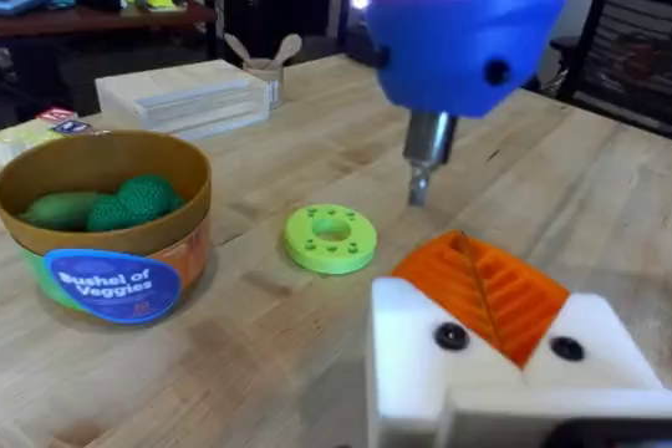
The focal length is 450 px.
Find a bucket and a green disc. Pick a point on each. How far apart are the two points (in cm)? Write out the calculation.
Bucket: at (118, 274), depth: about 29.5 cm
Green disc: at (329, 234), depth: about 44.8 cm
Difference in the image plane: about 13.3 cm
Depth difference = 44.8 - 29.5 = 15.3 cm
Straight-line distance = sqrt(difference in the image plane^2 + depth difference^2) = sqrt(13.3^2 + 15.3^2) = 20.3 cm
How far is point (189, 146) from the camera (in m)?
0.366
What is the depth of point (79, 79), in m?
2.582
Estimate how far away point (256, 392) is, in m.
0.312
